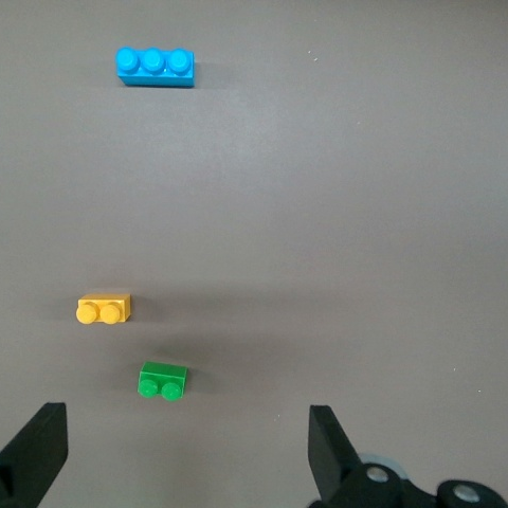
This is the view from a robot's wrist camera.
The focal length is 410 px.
end effector approach distance the small green brick at (161, 382): 38 centimetres
the small green brick at (161, 382) offset left or right of the fingertips: left by 6 centimetres
